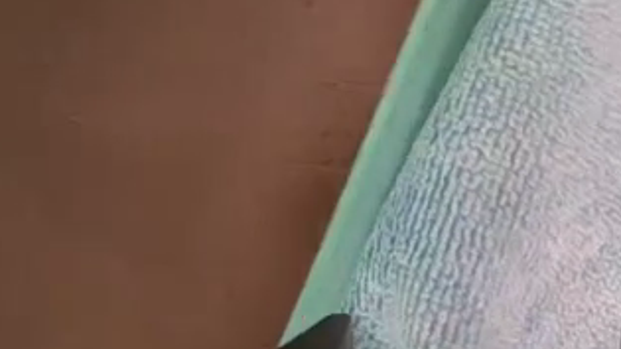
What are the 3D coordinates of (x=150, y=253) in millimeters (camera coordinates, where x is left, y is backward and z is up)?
(42, -183, -22)

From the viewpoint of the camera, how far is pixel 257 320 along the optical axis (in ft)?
0.59

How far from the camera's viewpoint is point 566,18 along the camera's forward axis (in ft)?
0.42

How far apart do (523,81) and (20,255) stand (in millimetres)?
144

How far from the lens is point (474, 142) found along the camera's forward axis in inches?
5.26

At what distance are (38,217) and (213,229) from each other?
0.05 meters

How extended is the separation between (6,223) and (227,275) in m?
0.06

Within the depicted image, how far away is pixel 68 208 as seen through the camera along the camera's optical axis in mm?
187

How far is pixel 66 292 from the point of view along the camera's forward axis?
0.19m

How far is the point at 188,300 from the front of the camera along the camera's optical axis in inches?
7.19

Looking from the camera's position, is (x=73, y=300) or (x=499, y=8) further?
(x=73, y=300)

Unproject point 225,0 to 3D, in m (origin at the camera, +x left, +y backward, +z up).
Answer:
(0.020, -0.169, 0.042)

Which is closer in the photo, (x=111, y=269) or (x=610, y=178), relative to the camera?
(x=610, y=178)

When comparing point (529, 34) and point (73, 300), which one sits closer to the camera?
point (529, 34)

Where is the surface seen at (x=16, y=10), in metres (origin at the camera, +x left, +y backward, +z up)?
(0.072, -0.182, 0.041)

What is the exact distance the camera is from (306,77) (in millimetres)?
166

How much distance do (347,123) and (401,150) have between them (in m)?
0.03

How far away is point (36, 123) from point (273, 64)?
0.07 meters

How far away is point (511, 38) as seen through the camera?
0.430 feet

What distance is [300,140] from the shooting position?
0.555 feet

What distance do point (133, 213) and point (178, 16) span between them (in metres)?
0.05
